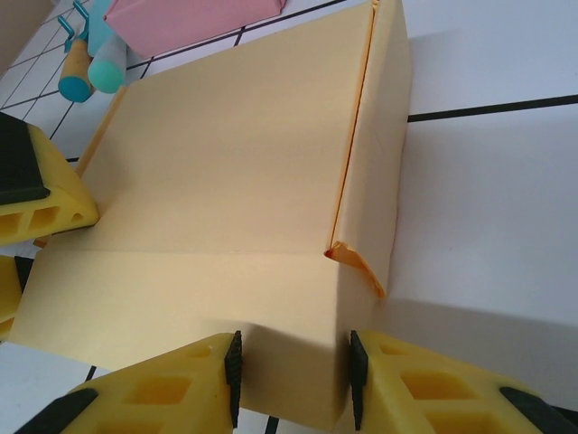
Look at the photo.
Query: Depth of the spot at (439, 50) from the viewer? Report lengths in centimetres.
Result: 15.8 centimetres
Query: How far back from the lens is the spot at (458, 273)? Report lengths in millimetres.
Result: 111 millimetres
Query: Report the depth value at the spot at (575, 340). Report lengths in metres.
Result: 0.091 metres
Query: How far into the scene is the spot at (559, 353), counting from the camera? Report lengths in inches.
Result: 3.6 inches
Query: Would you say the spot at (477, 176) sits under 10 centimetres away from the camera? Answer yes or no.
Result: no
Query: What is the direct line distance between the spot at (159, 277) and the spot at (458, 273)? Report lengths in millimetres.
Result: 96 millimetres
